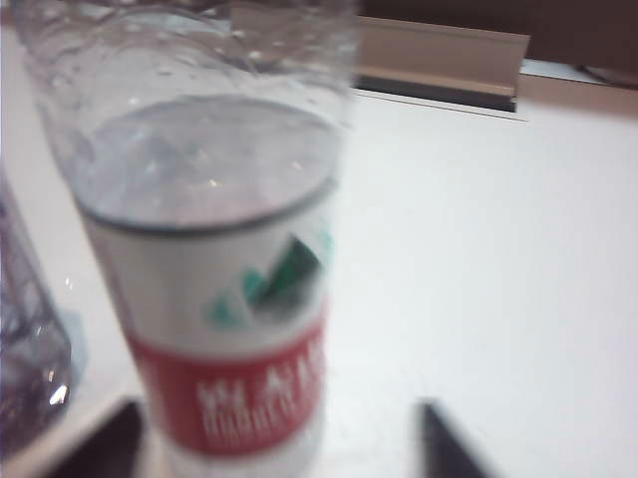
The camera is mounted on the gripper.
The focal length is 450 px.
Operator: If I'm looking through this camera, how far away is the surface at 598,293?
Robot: About 0.251m from the camera.
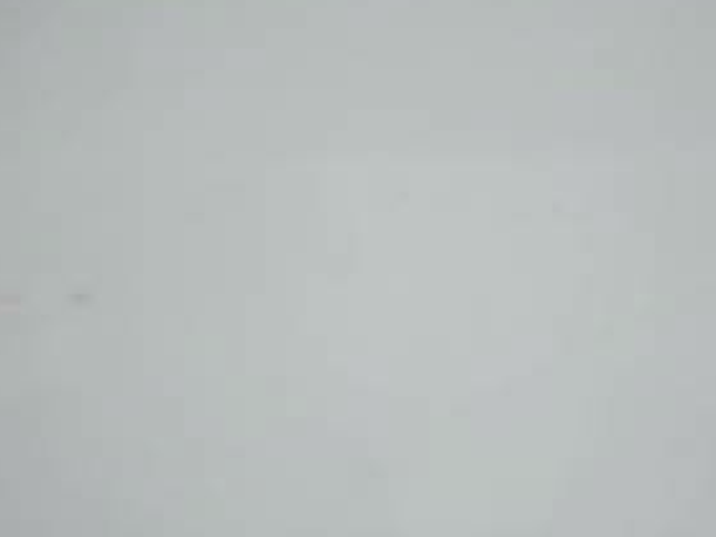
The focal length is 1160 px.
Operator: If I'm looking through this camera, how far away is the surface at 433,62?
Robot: About 0.365m from the camera.
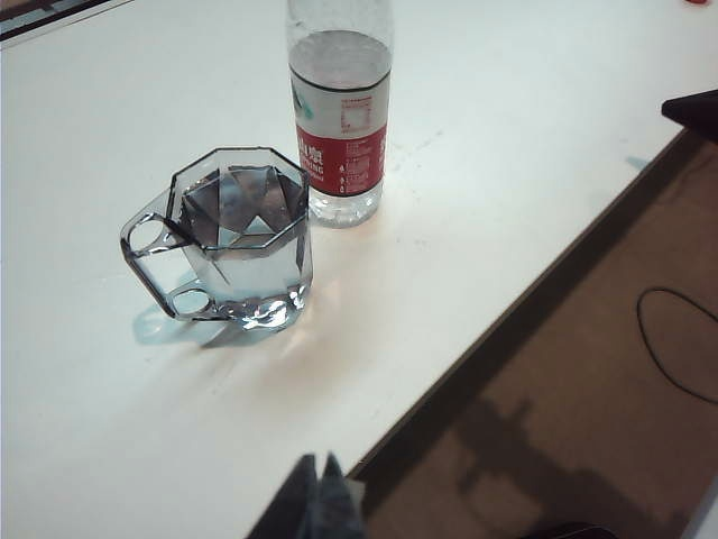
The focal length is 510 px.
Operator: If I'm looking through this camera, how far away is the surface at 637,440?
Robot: About 1.143m from the camera.
